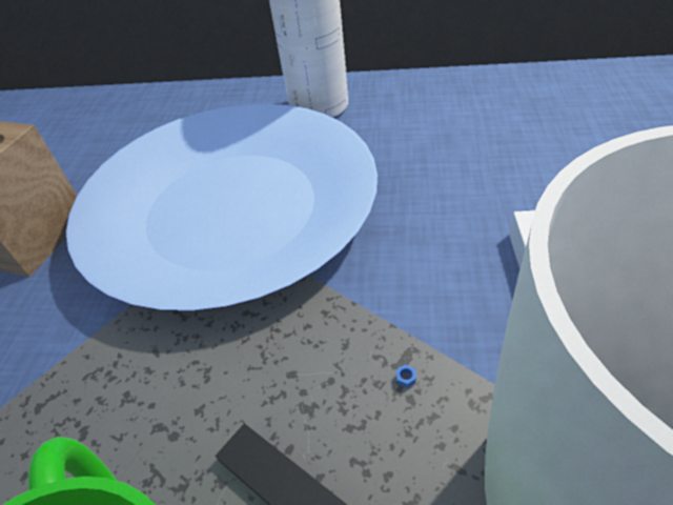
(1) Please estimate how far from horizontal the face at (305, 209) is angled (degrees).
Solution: 0°
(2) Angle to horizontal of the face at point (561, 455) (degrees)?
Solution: 90°
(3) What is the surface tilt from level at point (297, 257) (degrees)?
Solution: 25°
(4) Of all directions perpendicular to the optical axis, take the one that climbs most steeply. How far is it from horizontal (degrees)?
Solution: 44°
